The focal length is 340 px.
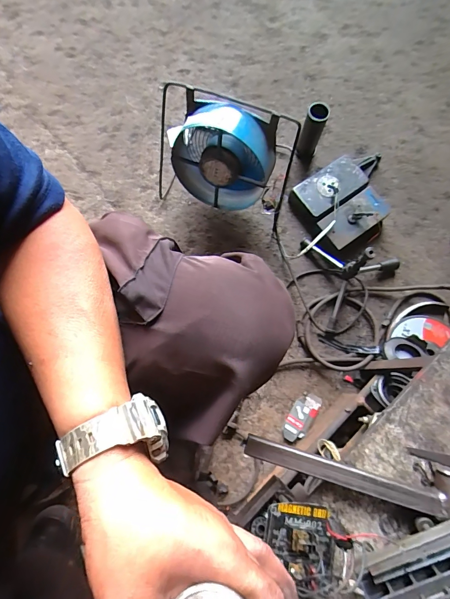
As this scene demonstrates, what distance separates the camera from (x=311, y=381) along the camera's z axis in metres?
0.734

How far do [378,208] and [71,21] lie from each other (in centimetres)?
93.7

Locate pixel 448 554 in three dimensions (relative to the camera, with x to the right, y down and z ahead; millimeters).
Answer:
(228, 261, 344)

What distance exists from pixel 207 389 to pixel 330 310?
0.548 meters

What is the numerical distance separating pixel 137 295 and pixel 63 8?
3.459 feet

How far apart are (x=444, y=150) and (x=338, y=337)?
0.562 meters

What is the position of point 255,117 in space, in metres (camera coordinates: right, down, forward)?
(0.055, -0.332, 0.613)

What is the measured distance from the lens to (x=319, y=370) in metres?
0.737

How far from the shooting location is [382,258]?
2.571ft

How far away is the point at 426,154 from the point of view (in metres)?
0.843

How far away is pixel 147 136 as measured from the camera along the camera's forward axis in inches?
33.20

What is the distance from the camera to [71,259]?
26.6cm

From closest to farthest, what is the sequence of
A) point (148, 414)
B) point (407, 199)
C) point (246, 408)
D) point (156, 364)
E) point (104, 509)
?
1. point (104, 509)
2. point (148, 414)
3. point (156, 364)
4. point (246, 408)
5. point (407, 199)

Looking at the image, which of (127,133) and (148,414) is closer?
(148,414)

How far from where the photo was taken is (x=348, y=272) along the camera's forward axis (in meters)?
0.719

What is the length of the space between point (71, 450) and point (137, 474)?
0.149 feet

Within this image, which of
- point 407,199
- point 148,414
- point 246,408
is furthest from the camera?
point 407,199

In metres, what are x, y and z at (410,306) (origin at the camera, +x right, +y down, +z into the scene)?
(0.408, 0.016, 0.743)

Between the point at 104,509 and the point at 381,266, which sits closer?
the point at 104,509

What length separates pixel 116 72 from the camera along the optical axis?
0.864 meters

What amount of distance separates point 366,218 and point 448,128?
0.385 metres

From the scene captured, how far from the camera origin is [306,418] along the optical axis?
27.64 inches

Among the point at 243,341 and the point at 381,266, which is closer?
the point at 243,341
